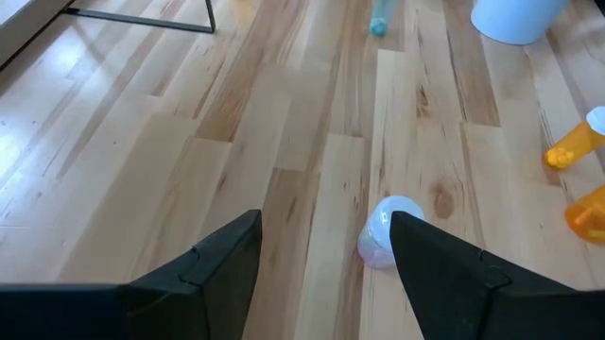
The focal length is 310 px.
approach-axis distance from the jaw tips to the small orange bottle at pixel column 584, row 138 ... 15.6 cm
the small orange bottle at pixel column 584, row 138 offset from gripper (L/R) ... right by 22.7 cm
